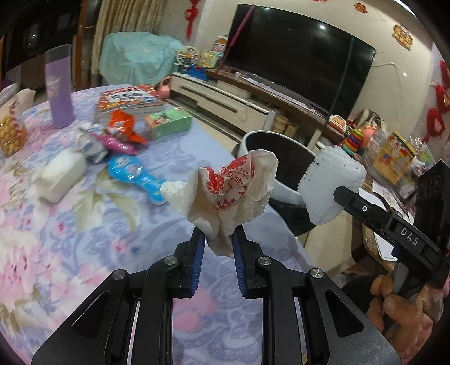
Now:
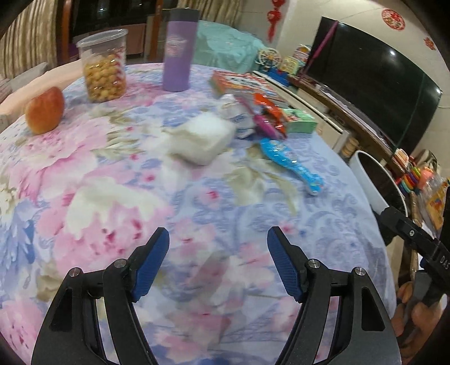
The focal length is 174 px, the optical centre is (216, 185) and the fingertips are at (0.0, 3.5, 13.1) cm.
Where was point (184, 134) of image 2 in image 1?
[39, 180]
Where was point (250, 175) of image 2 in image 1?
[91, 201]
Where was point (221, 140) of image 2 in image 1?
[65, 176]
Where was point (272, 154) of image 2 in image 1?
[115, 172]
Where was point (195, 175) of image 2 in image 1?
[52, 212]
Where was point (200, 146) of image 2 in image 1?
[46, 189]
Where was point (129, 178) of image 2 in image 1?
[19, 224]
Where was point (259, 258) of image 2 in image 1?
[92, 277]
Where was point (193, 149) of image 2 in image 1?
[44, 191]
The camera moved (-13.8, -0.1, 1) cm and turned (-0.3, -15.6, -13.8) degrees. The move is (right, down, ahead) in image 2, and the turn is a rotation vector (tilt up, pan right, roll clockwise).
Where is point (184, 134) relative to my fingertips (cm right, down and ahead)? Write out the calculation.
Same point in image 1: (39, 180)
Lens distortion: too large to triangulate
Depth by eye ≈ 17.4 cm
Right of the camera ≈ -3.4 cm
Down from the camera ≈ -5.3 cm
From the fingertips = (right, down, depth) − fingertips = (-3.4, -5.3, 17.4) − (0.0, 3.5, 13.1) = (-3.4, -8.8, 4.3) cm
Between the fingers? no
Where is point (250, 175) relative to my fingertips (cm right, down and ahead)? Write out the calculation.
Same point in image 1: (91, 201)
Lens distortion: too large to triangulate
Depth by eye ≈ 19.4 cm
Right of the camera = (x − centre x) × depth / focal length = (250 − 216) × 19.4 / 174 = 3.8 cm
Down from the camera = (y − centre y) × depth / focal length = (175 − 185) × 19.4 / 174 = -1.1 cm
From the fingertips = (right, down, depth) − fingertips = (3.8, -1.1, 19.4) − (0.0, 3.5, 13.1) = (3.8, -4.6, 6.3) cm
Between the fingers? no
